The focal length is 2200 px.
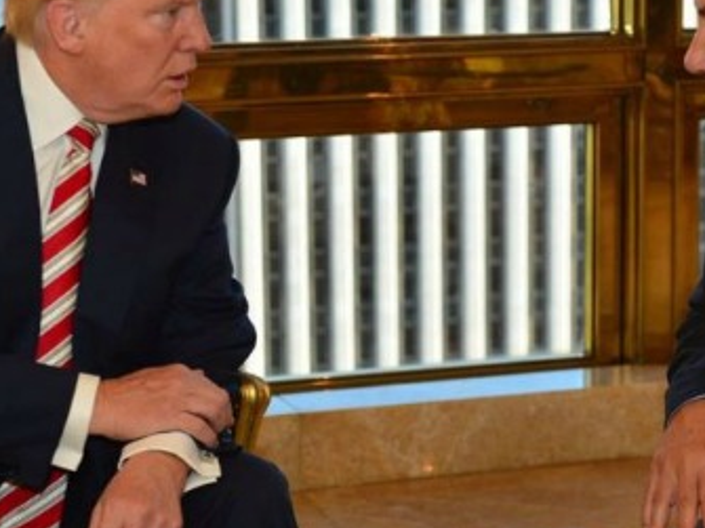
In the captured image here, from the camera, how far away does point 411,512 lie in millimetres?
4688

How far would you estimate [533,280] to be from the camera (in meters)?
5.18

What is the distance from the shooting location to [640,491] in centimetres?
478

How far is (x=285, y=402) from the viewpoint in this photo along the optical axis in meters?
4.92

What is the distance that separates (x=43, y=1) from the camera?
2.87 metres

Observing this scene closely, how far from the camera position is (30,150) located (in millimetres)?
2874

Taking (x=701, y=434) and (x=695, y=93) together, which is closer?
(x=701, y=434)

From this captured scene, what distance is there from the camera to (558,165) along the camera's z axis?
511cm

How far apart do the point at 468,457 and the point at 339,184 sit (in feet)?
2.24

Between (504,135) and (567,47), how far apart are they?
0.25 m

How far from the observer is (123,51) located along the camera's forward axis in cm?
284

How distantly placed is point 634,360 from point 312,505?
91 cm

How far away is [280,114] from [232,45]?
0.61 feet

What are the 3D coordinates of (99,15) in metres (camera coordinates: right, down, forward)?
(-0.32, -0.32, 2.84)

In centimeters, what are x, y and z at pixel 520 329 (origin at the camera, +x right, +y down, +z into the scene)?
(40, 15, 519)

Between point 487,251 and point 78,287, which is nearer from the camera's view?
point 78,287

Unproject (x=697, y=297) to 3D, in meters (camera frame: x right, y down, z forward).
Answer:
(0.47, 0.05, 3.01)

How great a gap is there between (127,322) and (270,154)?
2044mm

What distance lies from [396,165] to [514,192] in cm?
30

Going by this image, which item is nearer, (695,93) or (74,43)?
(74,43)

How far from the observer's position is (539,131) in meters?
5.07
